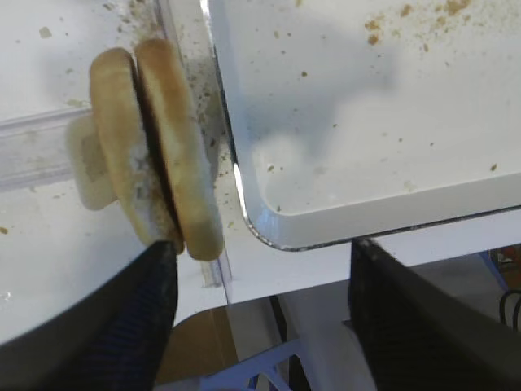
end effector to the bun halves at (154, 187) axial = 1 inch
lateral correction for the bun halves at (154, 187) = Left
